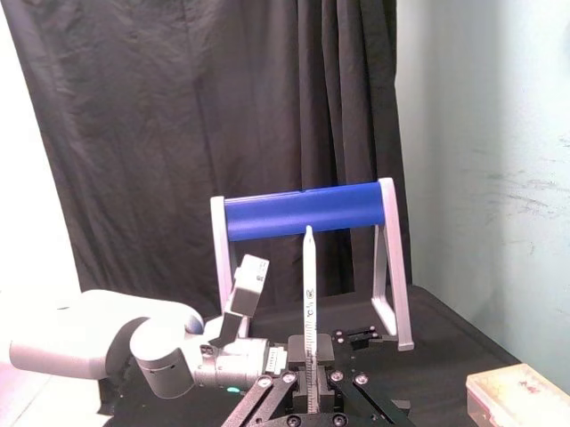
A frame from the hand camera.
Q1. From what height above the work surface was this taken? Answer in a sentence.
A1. The lens's height over the work surface is 36.4 centimeters.

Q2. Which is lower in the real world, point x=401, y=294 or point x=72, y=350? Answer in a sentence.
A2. Of point x=401, y=294 and point x=72, y=350, point x=401, y=294 is lower.

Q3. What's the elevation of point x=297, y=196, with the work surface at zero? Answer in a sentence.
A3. Point x=297, y=196 is 26.6 centimeters above the work surface.

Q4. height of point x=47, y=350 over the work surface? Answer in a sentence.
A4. Point x=47, y=350 is 16.5 centimeters above the work surface.

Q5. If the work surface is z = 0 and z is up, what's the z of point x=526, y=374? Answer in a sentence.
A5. Measured up from the work surface, point x=526, y=374 is at 5.3 centimeters.

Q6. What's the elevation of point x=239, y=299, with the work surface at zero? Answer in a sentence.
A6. Point x=239, y=299 is 23.2 centimeters above the work surface.

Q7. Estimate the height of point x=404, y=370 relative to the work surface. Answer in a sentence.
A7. Point x=404, y=370 is 0.0 centimeters above the work surface.

